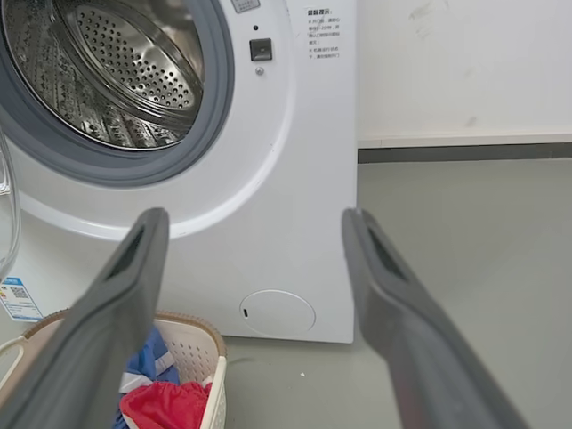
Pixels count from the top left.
**Can you tell me whether the spot at (17,324) or the spot at (251,227) is closer to the camera?
(A) the spot at (17,324) (B) the spot at (251,227)**
B

**From where this photo was taken, how far away is the spot at (421,205)?
(A) 161 centimetres (B) 103 centimetres**
B

**Is the spot at (427,311) further back in the scene than the basket seen at (211,344)?
(A) Yes (B) No**
B

**How far back from the lens is the spot at (439,93)?
(A) 182 centimetres (B) 106 centimetres**
B

**Can you tell me which is farther away, the spot at (456,125) or the spot at (29,133)?
(A) the spot at (29,133) (B) the spot at (456,125)**
B

**Any idea how far the spot at (421,205) is from the basket seen at (211,344)?
(A) 62 centimetres (B) 94 centimetres**
A

**Straight-line distance, the spot at (17,324) to the spot at (456,125)?
(A) 345 centimetres (B) 192 centimetres (C) 106 centimetres**
C

